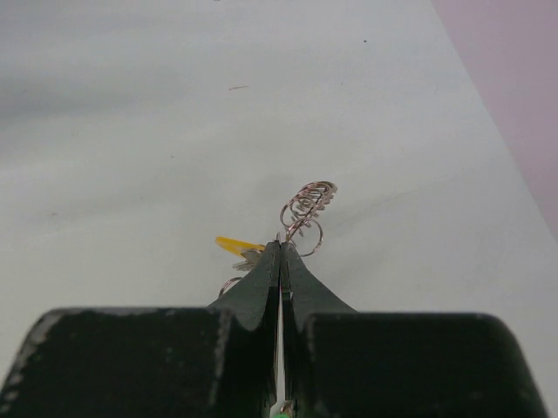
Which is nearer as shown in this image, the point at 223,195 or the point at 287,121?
the point at 223,195

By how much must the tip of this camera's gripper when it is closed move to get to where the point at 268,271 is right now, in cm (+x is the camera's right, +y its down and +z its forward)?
(-0.3, 0.2, -4.1)

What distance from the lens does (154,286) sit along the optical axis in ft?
1.058

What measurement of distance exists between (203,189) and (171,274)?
0.312 feet

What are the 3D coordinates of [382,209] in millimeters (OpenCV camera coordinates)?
(122, -2, 419)

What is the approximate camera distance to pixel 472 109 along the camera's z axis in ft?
1.695

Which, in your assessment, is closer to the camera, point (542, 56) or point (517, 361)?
point (517, 361)

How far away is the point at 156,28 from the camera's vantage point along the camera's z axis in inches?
16.15

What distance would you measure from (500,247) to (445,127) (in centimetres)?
18.3

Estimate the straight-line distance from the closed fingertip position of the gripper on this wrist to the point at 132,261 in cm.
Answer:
22.7

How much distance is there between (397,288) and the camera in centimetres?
39.1

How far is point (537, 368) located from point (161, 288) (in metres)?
0.445

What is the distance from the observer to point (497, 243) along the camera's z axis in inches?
17.71

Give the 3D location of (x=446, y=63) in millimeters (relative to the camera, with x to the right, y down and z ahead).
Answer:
(259, -234, 533)

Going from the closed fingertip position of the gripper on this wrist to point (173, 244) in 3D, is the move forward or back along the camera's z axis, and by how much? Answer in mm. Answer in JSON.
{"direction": "forward", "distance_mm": 189}

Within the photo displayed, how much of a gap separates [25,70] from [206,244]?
0.262m

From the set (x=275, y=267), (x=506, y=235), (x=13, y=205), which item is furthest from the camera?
(x=506, y=235)

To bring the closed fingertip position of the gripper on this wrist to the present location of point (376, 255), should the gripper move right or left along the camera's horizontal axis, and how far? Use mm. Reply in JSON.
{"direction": "right", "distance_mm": 110}

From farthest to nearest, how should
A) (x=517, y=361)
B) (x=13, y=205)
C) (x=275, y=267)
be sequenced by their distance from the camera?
(x=13, y=205)
(x=275, y=267)
(x=517, y=361)

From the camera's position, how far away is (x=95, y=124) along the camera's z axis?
0.354m

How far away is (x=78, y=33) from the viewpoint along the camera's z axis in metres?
0.380

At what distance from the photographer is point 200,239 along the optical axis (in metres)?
0.347

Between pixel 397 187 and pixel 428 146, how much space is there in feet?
0.292

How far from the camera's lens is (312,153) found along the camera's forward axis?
1.366 feet

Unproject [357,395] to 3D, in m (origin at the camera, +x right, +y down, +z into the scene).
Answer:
(0.006, 0.016, 0.030)

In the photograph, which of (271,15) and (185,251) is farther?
(271,15)

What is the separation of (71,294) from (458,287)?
1.373 feet
